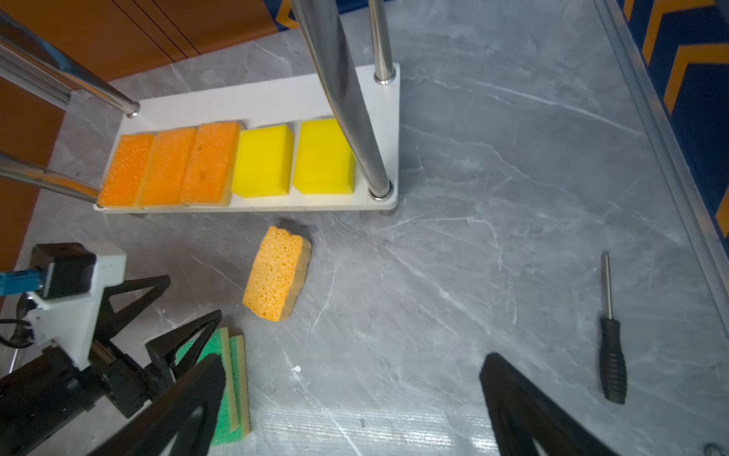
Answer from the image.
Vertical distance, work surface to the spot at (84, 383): 17.3 cm
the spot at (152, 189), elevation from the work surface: 8.5 cm
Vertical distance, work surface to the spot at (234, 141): 8.4 cm
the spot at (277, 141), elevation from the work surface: 9.2 cm
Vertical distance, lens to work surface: 35.2 cm
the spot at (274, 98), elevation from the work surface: 6.6 cm
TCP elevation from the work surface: 25.1 cm
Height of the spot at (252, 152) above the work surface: 9.2 cm
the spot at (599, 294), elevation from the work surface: 0.0 cm
